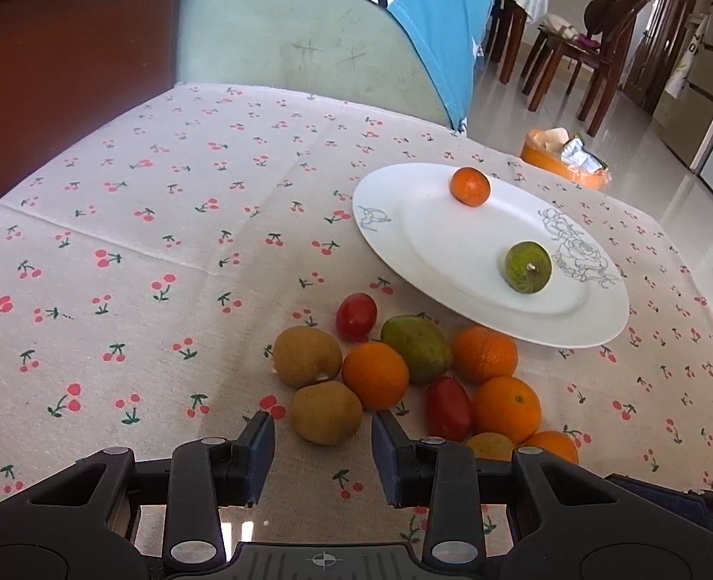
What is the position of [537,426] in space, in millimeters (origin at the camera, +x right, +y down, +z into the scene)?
(82, 60, 183)

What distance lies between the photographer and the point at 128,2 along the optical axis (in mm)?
305

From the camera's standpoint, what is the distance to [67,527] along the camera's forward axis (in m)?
0.06

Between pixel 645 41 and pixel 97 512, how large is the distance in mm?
5537

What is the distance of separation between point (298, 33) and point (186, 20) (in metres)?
0.13

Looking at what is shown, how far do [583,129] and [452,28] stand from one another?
7.072 ft

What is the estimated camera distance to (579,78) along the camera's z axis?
9.244ft

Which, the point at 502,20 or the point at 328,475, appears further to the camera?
the point at 502,20

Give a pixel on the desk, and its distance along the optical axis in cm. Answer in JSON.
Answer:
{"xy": [98, 236], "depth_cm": 23.3}

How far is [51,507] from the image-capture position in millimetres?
59

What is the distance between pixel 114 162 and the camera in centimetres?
29.4

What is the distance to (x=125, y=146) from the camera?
313 mm

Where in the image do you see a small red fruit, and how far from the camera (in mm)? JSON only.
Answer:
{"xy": [356, 317], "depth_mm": 214}

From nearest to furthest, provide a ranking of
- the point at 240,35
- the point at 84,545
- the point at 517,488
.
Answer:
1. the point at 84,545
2. the point at 517,488
3. the point at 240,35

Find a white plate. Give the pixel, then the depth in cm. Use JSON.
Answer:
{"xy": [421, 260], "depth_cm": 26.4}

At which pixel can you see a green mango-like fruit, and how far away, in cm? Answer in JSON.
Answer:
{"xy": [416, 341], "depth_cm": 20.1}

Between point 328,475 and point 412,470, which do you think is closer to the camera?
point 412,470

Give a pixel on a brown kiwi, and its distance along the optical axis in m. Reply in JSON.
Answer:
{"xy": [325, 412], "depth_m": 0.165}

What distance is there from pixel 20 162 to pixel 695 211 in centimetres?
261.4

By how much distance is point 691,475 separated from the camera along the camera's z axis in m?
0.19

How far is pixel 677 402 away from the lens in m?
0.23

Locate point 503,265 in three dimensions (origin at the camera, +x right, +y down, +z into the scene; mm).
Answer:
(99, -17, 290)
